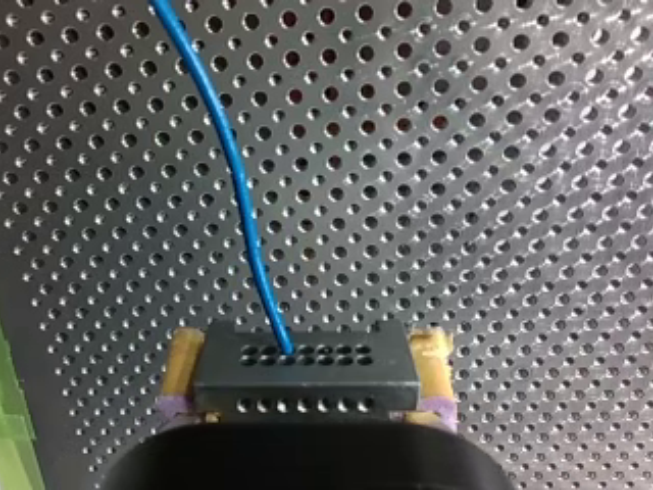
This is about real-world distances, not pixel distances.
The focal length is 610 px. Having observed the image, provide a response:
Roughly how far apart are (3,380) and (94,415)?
0.236ft

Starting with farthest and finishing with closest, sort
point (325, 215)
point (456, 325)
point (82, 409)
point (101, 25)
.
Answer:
point (82, 409)
point (456, 325)
point (325, 215)
point (101, 25)

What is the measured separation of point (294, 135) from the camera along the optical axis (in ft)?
1.18

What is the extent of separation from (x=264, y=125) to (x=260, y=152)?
1.6cm

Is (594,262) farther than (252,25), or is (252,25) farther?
(594,262)

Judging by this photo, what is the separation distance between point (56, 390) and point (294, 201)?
0.24 meters

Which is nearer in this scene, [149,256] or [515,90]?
[515,90]

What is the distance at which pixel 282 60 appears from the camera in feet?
1.11

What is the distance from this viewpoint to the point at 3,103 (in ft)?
1.16

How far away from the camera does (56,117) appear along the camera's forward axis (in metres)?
0.35

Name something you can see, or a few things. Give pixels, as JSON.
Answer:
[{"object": "dark connector", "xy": [307, 384]}, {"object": "blue cable", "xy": [241, 205]}]

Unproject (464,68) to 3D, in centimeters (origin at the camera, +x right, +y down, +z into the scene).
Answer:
(7.4, -9.5, 33.9)

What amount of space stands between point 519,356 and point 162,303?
245 mm

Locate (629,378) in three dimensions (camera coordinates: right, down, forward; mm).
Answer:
(206, 91, 428)

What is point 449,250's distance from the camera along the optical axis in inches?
15.25

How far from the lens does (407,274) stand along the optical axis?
40.0 cm

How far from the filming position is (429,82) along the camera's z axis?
34.0 centimetres

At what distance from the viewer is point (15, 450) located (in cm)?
48.4
